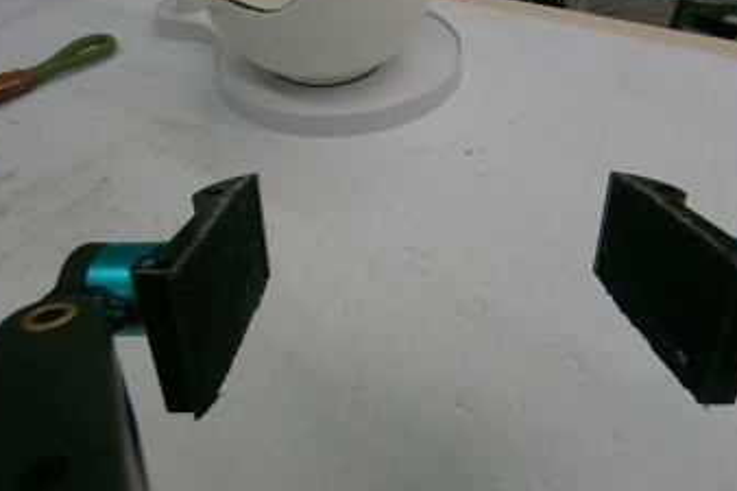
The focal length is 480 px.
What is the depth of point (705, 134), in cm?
27.2
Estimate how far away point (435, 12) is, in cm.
39.0
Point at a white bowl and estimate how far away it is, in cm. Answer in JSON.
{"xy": [315, 22], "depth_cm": 23.4}
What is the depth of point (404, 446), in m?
0.159
